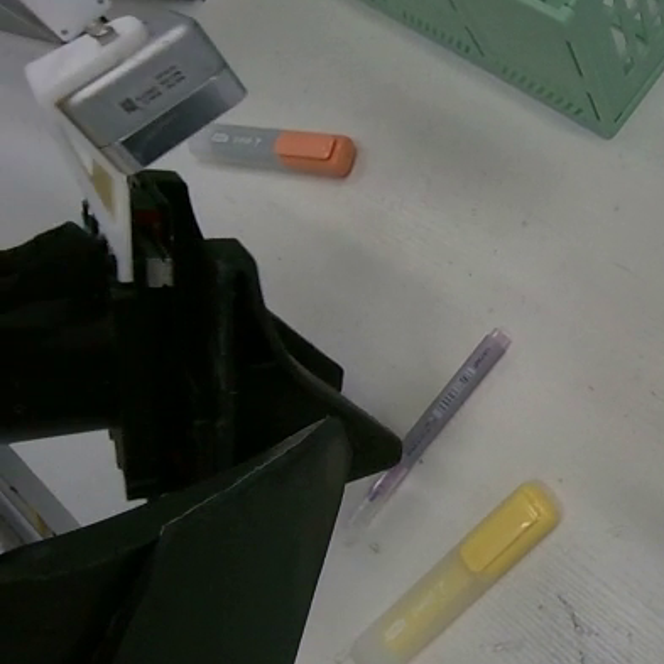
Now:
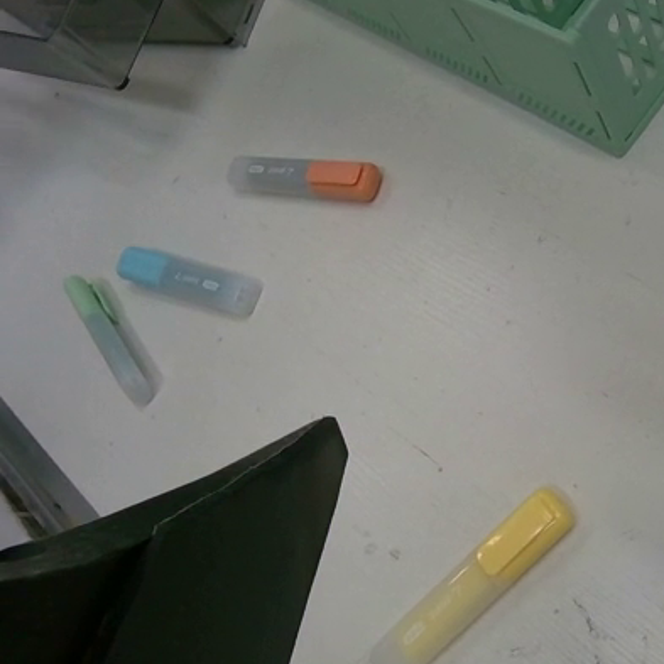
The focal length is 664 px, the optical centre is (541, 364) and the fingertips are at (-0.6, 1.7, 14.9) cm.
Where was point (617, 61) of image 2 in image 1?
[610, 38]
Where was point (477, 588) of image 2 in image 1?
[460, 585]
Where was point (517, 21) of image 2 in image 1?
out of view
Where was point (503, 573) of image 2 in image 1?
[487, 569]
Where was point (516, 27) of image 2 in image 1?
[505, 0]
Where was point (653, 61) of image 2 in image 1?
[646, 38]
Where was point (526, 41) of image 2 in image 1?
[515, 15]
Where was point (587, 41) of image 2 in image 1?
[580, 19]
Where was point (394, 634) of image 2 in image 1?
[376, 629]
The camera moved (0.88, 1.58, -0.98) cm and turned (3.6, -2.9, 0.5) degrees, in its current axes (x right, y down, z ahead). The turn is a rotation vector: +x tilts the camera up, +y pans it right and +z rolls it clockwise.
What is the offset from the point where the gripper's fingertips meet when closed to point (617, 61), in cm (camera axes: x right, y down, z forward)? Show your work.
Match in image 1: (610, 38)
Lens distortion: small
Without the rotation = (610, 38) rotated by (-3.6, 2.9, -0.5) degrees = (639, 86)
Parallax in y = 86 - 61 = 25 px
Pixels from centre = 86 - 364 = -278 px
Depth = (focal length * move down - pixels from centre * move ahead) / parallax = (664 * 1.58 - (-278) * (-0.98)) / 25 = (1049.12 - 272.44) / 25 = 776.68 / 25 = 31.1 cm
Right of the camera = (x - centre x) * depth / focal length = (617 - 541) * 31.1 / 664 = 3.6 cm
Down from the camera = (y - centre y) * depth / focal length = (61 - 364) * 31.1 / 664 = -14.2 cm
Offset = (right, down, depth) - fingertips = (3.6, -14.2, 31.1) - (-0.6, 1.7, 14.9) = (4.2, -15.9, 16.2) cm
If I closed now, would that point be between the fingertips? no
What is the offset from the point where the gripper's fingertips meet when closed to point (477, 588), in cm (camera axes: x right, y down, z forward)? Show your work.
Match in image 1: (460, 585)
Lens distortion: small
Without the rotation = (460, 585) rotated by (-3.6, 2.9, -0.5) degrees = (495, 632)
Parallax in y = 632 - 588 = 44 px
Pixels from centre = 632 - 364 = 268 px
Depth = (focal length * move down - pixels from centre * move ahead) / parallax = (664 * 1.58 - 268 * (-0.98)) / 44 = (1049.12 - (-262.64)) / 44 = 1311.76 / 44 = 29.8 cm
Right of the camera = (x - centre x) * depth / focal length = (477 - 541) * 29.8 / 664 = -2.9 cm
Down from the camera = (y - centre y) * depth / focal length = (588 - 364) * 29.8 / 664 = 10.1 cm
Offset = (right, down, depth) - fingertips = (-2.9, 10.1, 29.8) - (-0.6, 1.7, 14.9) = (-2.3, 8.4, 14.9) cm
If I closed now, would that point be between the fingertips? no
